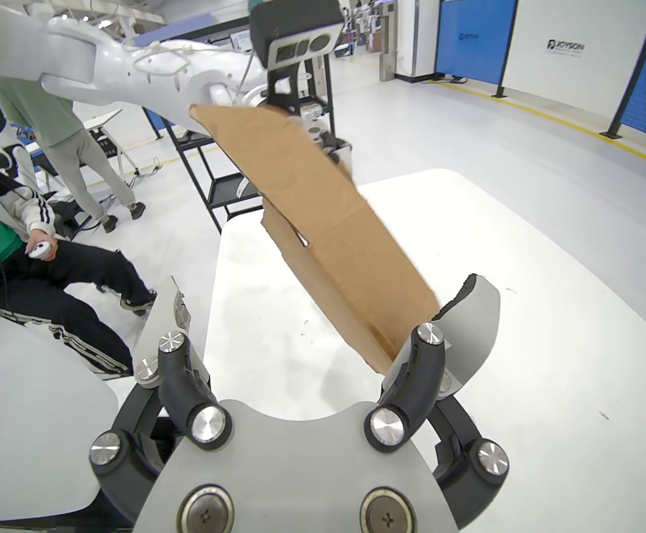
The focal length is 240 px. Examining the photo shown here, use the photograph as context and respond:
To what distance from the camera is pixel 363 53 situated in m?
4.459

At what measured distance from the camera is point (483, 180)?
1686mm

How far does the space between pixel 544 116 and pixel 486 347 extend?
3614 mm

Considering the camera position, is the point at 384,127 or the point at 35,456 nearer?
the point at 35,456

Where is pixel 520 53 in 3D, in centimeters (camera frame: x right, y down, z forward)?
(248.0, -240.9, 228.8)

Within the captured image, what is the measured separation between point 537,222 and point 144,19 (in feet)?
20.262

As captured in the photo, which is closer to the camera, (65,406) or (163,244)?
(65,406)

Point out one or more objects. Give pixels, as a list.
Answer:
- carton (313, 201)

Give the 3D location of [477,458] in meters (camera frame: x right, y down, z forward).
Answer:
(0.049, 0.052, 0.061)

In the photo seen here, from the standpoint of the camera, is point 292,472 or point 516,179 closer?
point 292,472

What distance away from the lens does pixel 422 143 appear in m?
2.253

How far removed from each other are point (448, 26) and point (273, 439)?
16.078 ft

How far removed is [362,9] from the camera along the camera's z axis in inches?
150.57

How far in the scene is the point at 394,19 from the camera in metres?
3.283

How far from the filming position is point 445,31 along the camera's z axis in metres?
3.008

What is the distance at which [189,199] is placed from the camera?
95.64 inches

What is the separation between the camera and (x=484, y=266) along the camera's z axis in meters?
0.372

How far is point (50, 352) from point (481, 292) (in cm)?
39.9
